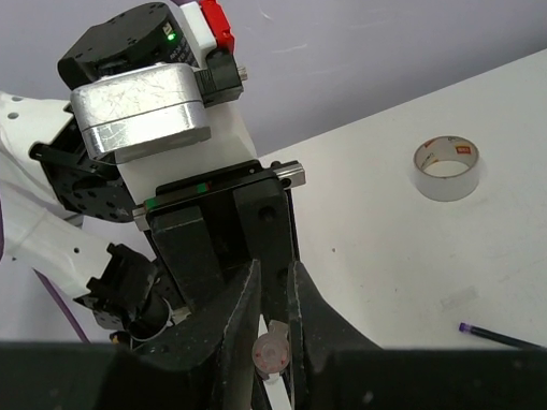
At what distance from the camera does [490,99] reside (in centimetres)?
66.2

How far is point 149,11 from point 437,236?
0.434 meters

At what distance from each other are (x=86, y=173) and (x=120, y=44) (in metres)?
0.101

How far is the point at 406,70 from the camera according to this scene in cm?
73.8

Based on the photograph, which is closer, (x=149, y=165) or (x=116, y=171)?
(x=149, y=165)

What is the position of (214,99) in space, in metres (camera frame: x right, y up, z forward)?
(-0.021, 0.038, 0.154)

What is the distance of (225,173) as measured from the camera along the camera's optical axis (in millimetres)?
193

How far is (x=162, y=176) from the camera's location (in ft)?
0.622

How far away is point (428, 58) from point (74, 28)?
0.560 m

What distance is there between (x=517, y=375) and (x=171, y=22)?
228 mm

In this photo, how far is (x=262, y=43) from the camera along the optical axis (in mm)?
673

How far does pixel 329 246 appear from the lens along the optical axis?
58.1 cm

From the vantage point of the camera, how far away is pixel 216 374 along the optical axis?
61 mm

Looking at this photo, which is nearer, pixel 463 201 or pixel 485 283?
pixel 485 283

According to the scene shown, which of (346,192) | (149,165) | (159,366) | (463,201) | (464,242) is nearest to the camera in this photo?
(159,366)

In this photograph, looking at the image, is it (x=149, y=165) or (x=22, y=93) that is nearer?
(x=149, y=165)

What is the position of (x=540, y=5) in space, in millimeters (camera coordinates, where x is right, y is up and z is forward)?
(444, 332, 689)

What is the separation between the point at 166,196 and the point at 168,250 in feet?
0.082

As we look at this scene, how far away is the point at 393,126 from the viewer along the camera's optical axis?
27.45 inches

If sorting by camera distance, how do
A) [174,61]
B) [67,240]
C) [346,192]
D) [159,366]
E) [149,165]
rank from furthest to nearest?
[346,192], [67,240], [174,61], [149,165], [159,366]

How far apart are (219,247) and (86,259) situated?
0.325 meters

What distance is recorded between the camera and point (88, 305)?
0.482 meters

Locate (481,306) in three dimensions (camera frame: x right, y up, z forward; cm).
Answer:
(23.4, -11.4, 45.4)
